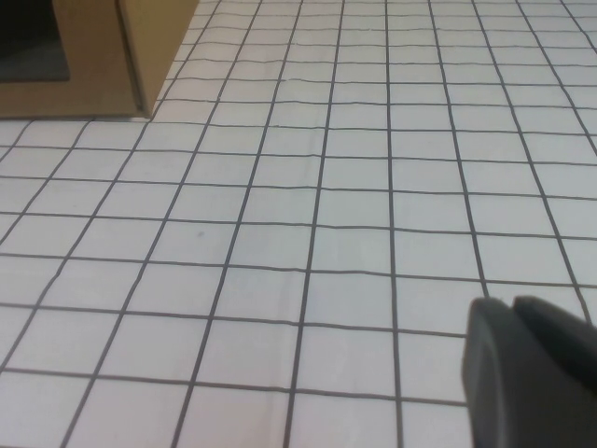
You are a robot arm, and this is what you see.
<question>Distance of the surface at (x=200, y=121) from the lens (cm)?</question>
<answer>45.2 cm</answer>
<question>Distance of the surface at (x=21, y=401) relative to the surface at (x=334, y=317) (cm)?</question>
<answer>15.4 cm</answer>
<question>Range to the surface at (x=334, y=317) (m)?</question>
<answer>0.292 m</answer>
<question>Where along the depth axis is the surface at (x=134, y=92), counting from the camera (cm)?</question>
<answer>44.3 cm</answer>
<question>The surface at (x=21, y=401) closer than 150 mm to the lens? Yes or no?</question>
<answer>No</answer>
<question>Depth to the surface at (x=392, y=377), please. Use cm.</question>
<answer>26.4 cm</answer>
